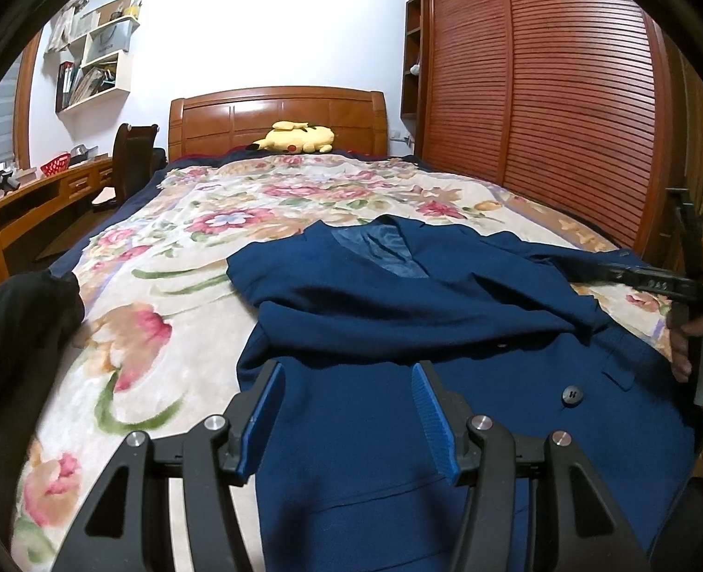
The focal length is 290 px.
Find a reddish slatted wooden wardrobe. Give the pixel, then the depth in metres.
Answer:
[539, 106], 0.747 metres

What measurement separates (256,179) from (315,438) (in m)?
1.121

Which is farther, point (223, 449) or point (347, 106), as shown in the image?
point (347, 106)

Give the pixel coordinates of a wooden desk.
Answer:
(38, 194)

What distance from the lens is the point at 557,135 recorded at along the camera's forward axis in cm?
71.8

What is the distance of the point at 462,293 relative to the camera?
31.5 cm

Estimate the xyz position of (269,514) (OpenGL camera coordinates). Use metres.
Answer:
(-0.045, -0.123, -0.112)

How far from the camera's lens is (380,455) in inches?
6.16

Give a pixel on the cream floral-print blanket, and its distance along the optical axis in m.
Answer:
(157, 245), 0.472 m

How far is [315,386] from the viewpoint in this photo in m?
0.210

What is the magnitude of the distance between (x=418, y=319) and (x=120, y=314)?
360 mm

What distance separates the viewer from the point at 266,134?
1539mm

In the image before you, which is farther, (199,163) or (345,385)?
(199,163)

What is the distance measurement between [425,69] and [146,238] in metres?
1.711

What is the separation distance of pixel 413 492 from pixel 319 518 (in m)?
0.056

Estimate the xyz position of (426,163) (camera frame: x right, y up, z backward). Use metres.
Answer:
(0.457, 0.756, -1.595)

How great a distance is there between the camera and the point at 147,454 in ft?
0.176

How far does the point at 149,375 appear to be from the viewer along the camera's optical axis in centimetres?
20.8

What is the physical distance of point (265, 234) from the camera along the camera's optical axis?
0.516 metres

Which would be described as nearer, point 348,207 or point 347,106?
point 348,207

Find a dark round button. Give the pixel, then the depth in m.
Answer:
(571, 395), 0.161 m

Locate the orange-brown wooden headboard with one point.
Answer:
(279, 116)

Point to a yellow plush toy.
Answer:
[294,137]
